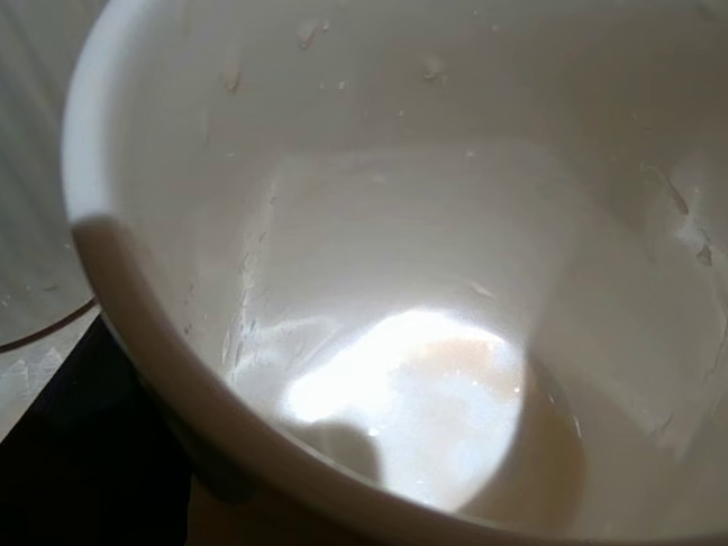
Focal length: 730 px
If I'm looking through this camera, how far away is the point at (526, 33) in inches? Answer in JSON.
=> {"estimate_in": 5.0}
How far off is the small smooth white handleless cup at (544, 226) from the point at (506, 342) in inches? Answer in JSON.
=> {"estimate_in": 1.4}
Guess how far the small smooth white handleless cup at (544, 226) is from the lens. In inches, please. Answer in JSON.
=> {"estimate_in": 6.2}
